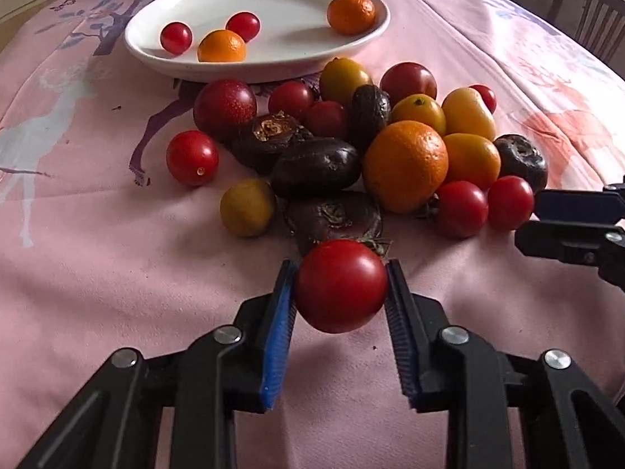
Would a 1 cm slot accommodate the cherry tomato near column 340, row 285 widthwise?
no
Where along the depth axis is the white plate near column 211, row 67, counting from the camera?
approximately 21.0 cm
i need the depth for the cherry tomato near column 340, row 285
approximately 10.1 cm
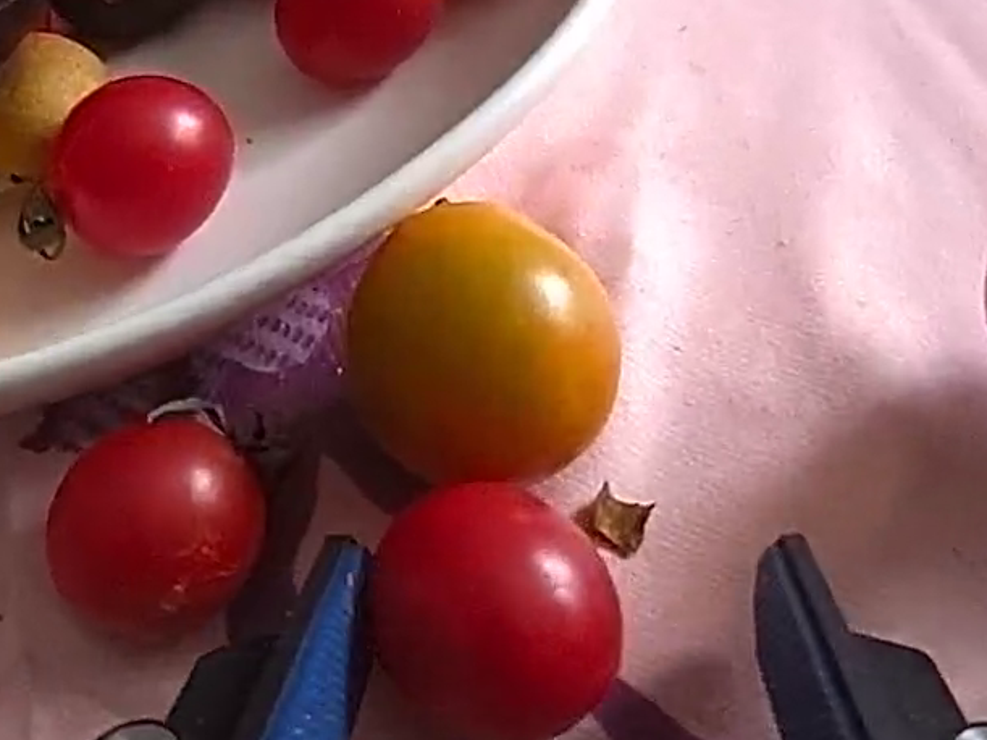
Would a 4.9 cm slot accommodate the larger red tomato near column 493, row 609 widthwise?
yes
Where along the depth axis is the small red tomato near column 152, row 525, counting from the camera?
approximately 11.1 cm
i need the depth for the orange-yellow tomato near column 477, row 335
approximately 12.1 cm
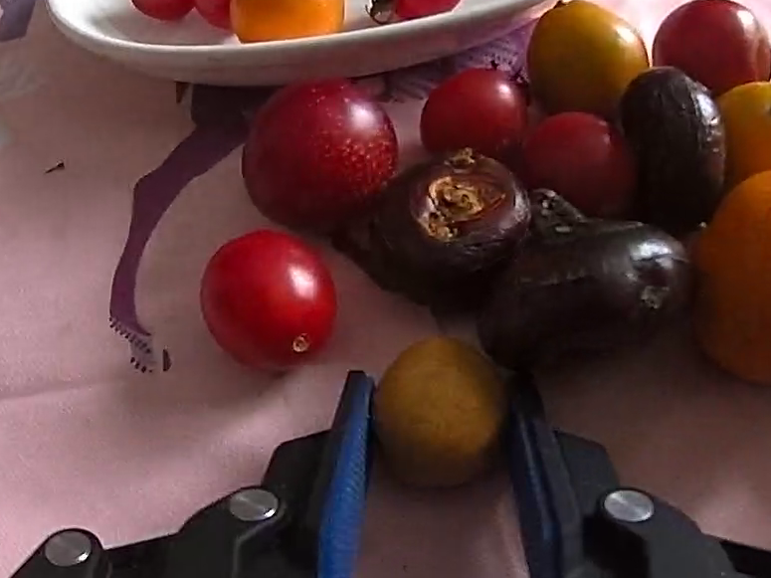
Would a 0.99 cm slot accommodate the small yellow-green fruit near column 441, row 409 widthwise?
no
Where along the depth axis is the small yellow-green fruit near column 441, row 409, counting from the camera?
approximately 10.8 cm
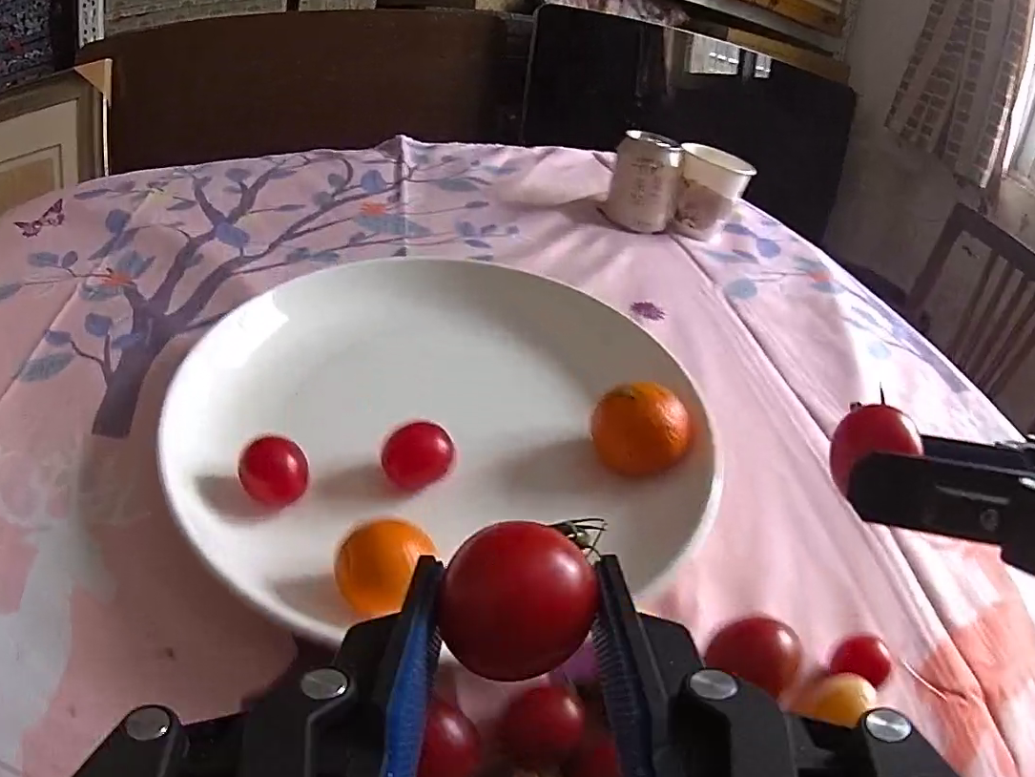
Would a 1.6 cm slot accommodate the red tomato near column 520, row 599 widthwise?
no
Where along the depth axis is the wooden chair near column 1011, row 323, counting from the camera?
approximately 70.4 cm
